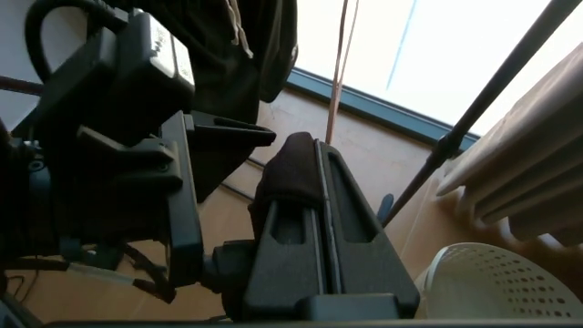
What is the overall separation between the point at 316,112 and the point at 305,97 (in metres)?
0.099

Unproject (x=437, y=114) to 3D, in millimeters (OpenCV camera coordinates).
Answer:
(679, -222, 1336)

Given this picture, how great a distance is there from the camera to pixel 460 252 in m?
0.929

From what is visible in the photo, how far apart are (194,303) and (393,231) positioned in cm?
83.1

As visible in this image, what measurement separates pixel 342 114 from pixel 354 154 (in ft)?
0.713

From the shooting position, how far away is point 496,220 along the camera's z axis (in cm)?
108.1

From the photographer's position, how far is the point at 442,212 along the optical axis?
1.196 m

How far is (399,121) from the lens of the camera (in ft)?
4.363

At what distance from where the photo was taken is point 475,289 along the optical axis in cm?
102.2

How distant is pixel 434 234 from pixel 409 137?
433 millimetres

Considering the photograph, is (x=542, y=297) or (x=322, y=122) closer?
(x=542, y=297)

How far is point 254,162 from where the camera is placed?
1329mm

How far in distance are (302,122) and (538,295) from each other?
103.0 centimetres

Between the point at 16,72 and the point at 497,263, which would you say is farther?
the point at 16,72

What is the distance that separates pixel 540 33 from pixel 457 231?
1076mm

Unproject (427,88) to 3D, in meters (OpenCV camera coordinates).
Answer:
(0.656, -0.351, 1.382)

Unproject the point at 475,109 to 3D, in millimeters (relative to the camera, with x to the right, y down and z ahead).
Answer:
(243, -69, 378)

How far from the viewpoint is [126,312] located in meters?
1.124

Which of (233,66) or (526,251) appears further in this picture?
(526,251)

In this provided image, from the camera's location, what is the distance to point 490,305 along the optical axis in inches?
39.18

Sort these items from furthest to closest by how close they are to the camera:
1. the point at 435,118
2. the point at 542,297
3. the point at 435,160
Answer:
the point at 435,118, the point at 542,297, the point at 435,160

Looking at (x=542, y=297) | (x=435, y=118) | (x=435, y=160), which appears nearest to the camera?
(x=435, y=160)

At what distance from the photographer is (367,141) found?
1318 millimetres
